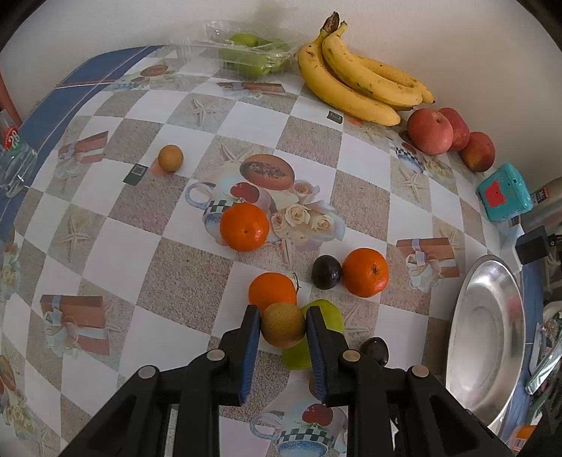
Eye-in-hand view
Does the small round brown fruit at (283, 325) lie beyond 6 cm of the camera?
Answer:
Yes.
Is point (231, 316) nearer than 10 cm to the camera or not?
Answer:
No.
nearer the camera? point (247, 437) or point (263, 177)
Answer:
point (247, 437)
Tell me how far it is between the small round brown fruit at (283, 325) and point (231, 316). (Unit: cm) A rough figure will do. Digits only.
Answer:
7
